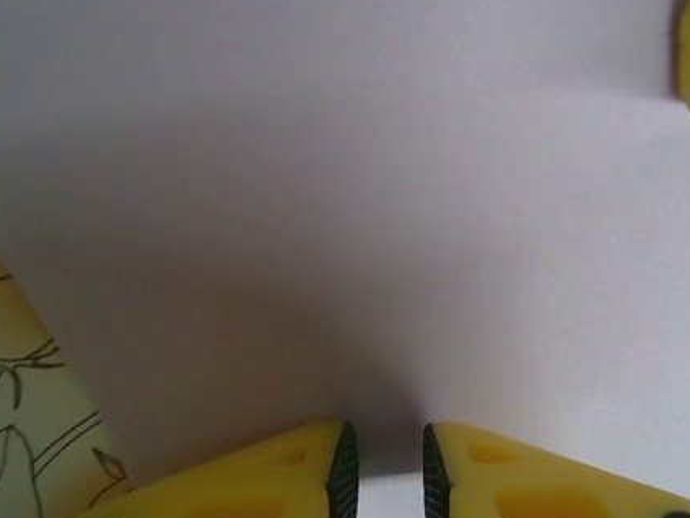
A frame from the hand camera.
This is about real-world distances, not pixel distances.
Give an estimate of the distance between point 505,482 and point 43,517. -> ~5.5 cm
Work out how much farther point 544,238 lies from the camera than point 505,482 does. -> ~2.0 cm
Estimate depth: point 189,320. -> ~7.8 cm
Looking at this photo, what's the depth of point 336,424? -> ~8.9 cm
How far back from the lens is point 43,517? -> ~7.9 cm
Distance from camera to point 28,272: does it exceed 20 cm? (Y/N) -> N
